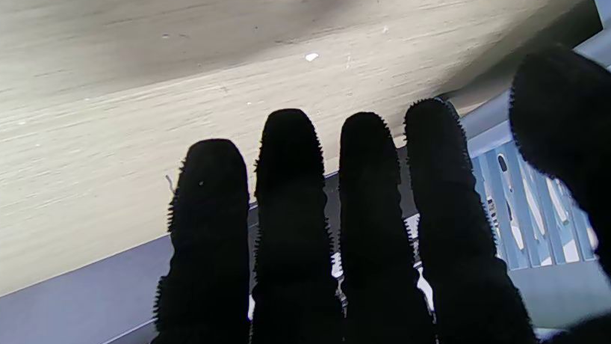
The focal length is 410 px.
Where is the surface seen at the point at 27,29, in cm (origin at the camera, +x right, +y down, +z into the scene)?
(-7.2, -3.7, 11.5)

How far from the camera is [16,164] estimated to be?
189mm

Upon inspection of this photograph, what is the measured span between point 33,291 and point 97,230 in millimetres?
249

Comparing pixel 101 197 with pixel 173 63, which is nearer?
pixel 173 63

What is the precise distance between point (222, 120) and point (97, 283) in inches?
16.76

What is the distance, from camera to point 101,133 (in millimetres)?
190

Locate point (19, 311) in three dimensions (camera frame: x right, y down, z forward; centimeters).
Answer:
(-32.7, 16.0, 53.2)

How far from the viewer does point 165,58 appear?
0.493ft

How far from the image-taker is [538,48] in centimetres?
32.0

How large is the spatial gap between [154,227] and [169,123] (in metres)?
0.260

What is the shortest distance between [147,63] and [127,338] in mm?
500

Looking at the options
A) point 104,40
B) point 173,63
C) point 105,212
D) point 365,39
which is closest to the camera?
point 104,40

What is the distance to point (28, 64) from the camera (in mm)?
129

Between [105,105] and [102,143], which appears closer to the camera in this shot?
[105,105]

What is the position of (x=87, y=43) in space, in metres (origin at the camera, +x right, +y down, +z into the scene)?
(-0.064, -0.038, 0.128)

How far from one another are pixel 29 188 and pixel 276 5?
16.2 centimetres

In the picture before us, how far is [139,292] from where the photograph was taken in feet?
1.857

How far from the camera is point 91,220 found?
12.73 inches

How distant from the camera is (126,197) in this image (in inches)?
11.84

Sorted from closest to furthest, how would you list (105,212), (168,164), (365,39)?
(365,39), (168,164), (105,212)

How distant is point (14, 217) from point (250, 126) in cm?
14.1

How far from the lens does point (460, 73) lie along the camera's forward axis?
1.015 feet

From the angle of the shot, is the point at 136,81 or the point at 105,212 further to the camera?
the point at 105,212
